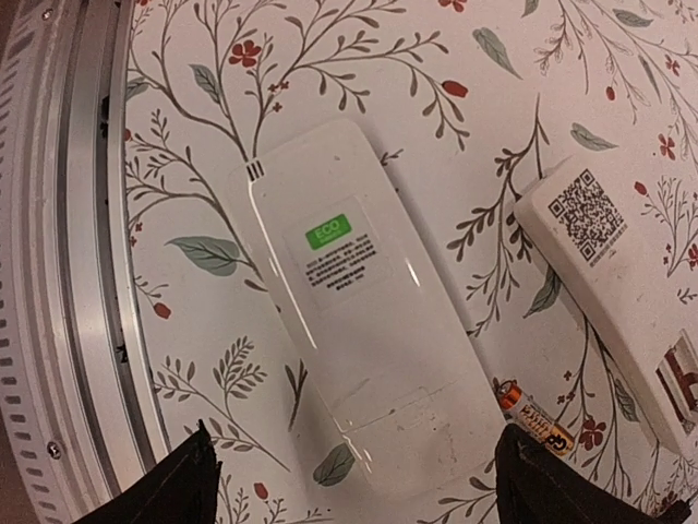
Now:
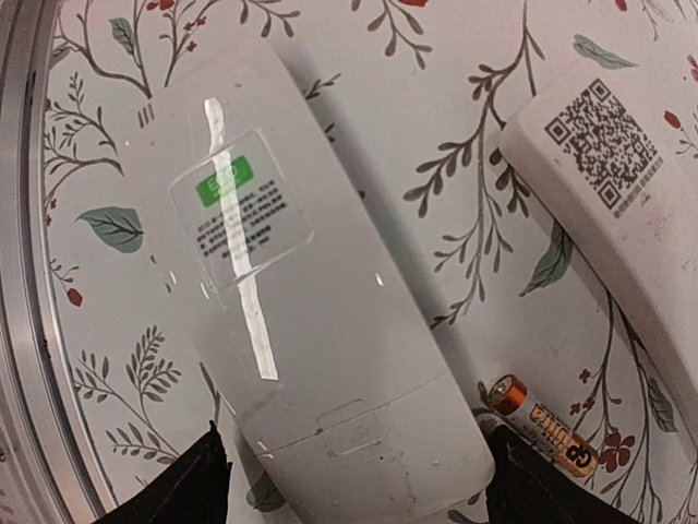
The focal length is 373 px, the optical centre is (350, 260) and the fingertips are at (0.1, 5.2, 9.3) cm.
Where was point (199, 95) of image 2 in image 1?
[304, 161]
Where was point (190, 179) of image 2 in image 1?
[300, 227]
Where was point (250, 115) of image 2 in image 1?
[348, 183]
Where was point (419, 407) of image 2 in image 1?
[462, 392]
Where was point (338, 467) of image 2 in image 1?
[403, 438]
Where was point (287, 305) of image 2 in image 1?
[372, 322]
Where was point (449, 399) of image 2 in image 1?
[481, 385]
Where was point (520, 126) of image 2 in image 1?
[532, 204]
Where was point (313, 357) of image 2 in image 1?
[389, 358]
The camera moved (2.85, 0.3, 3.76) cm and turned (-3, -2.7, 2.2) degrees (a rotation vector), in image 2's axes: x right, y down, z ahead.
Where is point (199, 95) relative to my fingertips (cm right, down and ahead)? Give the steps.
Match in image 1: (304, 161)
Lens distortion: too large to triangulate
Depth ≈ 8.7 cm
Right of the camera ≈ -4.1 cm
Down from the camera ≈ -4.4 cm
From the fingertips = (right, down, depth) − fingertips = (-4.1, -4.4, 8.7) − (0.1, 5.2, 9.3) = (-4.2, -9.6, -0.6) cm
Between the fingers? no
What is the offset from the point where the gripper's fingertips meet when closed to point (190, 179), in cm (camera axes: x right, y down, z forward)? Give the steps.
Match in image 1: (300, 227)
Lens distortion: too large to triangulate
Depth ≈ 8.7 cm
Right of the camera ≈ -4.0 cm
Down from the camera ≈ -2.0 cm
From the fingertips = (right, down, depth) − fingertips = (-4.0, -2.0, 8.7) − (0.1, 5.2, 9.3) = (-4.1, -7.2, -0.6) cm
Between the fingers? no
